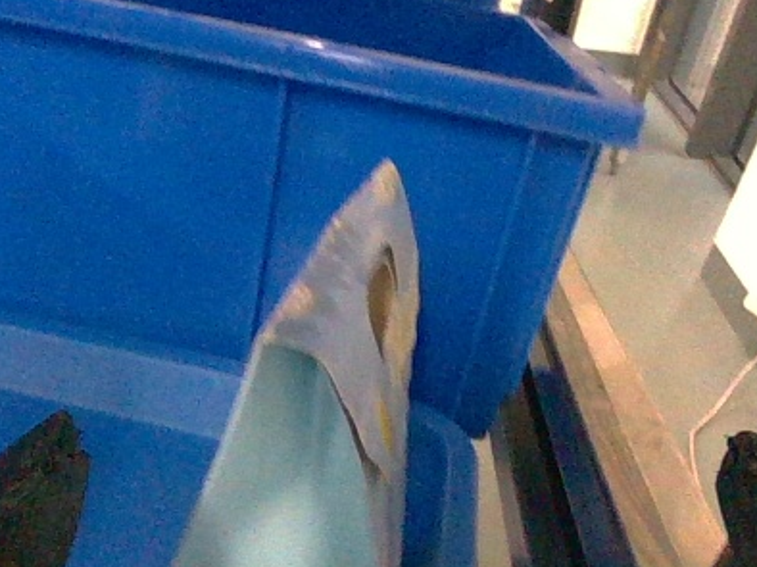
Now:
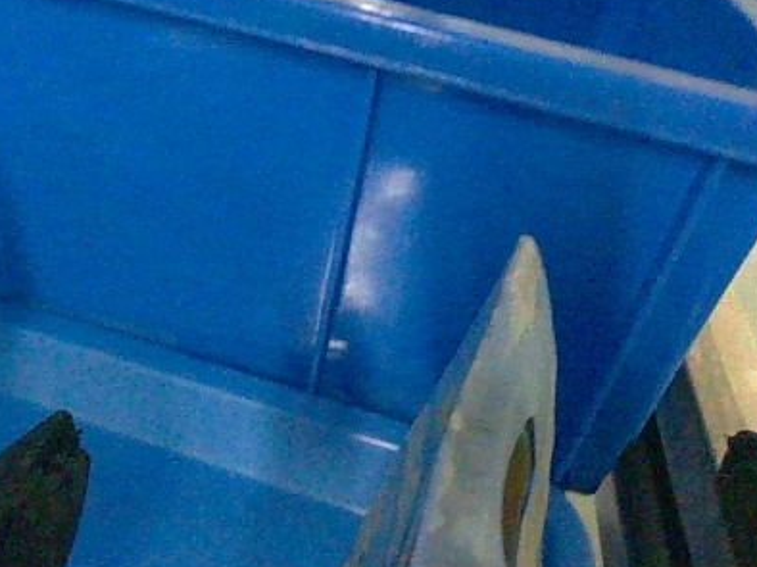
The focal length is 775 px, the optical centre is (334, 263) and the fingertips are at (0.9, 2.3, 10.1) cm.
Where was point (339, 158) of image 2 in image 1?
[261, 156]
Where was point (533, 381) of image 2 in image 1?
[392, 230]
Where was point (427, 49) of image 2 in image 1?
[322, 62]
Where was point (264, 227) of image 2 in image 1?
[205, 220]
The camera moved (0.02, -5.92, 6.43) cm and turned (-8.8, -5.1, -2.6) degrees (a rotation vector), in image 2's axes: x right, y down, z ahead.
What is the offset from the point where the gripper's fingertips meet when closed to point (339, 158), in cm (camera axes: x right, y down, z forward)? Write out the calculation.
Same point in image 1: (261, 156)
Lens distortion: small
With the camera's turn undone = (261, 156) rotated by (8.8, 5.1, 2.6) degrees = (337, 30)
Disparity in y = 30 - 158 = -128 px
Pixels from centre = 30 - 263 = -233 px
Depth = (focal length · move down - pixels from centre · move ahead) / disparity = (775 · (-5.92) - (-233) · 6.43) / (-128) = (-4588 - (-1498.19)) / (-128) = -3089.81 / (-128) = 24.1 cm
Right of the camera = (x - centre x) · depth / focal length = (339 - 334) · 24.1 / 775 = 0.2 cm
Down from the camera = (y - centre y) · depth / focal length = (158 - 263) · 24.1 / 775 = -3.3 cm
Offset = (right, down, depth) - fingertips = (0.2, -3.3, 24.1) - (0.9, 2.3, 10.1) = (-0.7, -5.6, 14.0) cm
Between the fingers? no
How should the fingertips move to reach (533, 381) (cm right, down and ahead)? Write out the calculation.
Same point in image 1: (392, 230)
Lens distortion: small
With the camera's turn undone = (392, 230) rotated by (8.8, 5.1, 2.6) degrees = (468, 112)
Disparity in y = 112 - 381 = -269 px
Pixels from centre = 112 - 263 = -151 px
Depth = (focal length · move down - pixels from centre · move ahead) / disparity = (775 · (-5.92) - (-151) · 6.43) / (-269) = (-4588 - (-970.93)) / (-269) = -3617.07 / (-269) = 13.4 cm
Right of the camera = (x - centre x) · depth / focal length = (533 - 334) · 13.4 / 775 = 3.4 cm
Down from the camera = (y - centre y) · depth / focal length = (381 - 263) · 13.4 / 775 = 2.0 cm
Offset = (right, down, depth) - fingertips = (3.4, 2.0, 13.4) - (0.9, 2.3, 10.1) = (2.5, -0.3, 3.3) cm
Between the fingers? no
